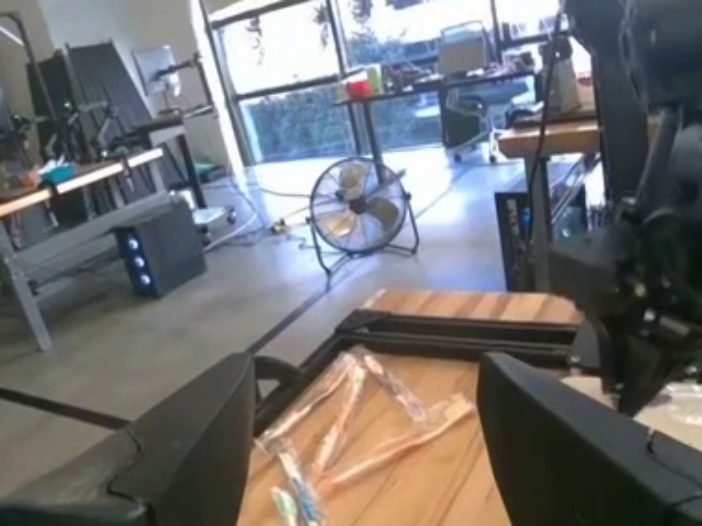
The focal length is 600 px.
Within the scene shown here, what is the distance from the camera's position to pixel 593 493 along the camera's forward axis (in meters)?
0.072

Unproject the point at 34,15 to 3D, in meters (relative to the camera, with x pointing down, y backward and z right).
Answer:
(-2.025, -4.756, -2.596)

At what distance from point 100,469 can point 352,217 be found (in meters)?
3.742

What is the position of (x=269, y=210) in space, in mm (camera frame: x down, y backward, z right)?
(-448, -5090, -701)

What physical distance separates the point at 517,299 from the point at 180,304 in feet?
10.415

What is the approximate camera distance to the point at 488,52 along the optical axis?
4.504 metres

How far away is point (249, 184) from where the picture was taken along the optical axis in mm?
5705

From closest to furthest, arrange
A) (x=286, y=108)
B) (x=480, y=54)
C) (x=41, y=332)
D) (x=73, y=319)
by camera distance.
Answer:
1. (x=41, y=332)
2. (x=73, y=319)
3. (x=480, y=54)
4. (x=286, y=108)

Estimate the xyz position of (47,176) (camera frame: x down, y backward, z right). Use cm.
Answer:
(-51.0, -345.8, -180.3)

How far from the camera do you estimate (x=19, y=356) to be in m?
3.513

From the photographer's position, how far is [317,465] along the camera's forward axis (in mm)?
628

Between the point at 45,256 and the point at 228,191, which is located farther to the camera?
the point at 228,191

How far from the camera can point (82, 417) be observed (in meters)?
2.650

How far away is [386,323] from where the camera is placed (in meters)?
0.878

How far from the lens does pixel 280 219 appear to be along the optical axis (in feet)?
15.810

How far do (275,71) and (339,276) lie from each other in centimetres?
283.5

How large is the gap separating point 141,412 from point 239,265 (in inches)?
69.17

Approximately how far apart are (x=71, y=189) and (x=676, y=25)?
359.9 cm

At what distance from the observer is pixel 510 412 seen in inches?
3.66

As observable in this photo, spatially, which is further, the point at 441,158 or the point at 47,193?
the point at 441,158

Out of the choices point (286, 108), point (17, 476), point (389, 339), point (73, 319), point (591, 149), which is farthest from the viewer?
point (286, 108)

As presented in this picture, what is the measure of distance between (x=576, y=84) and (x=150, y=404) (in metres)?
2.171

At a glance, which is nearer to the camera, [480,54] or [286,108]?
[480,54]
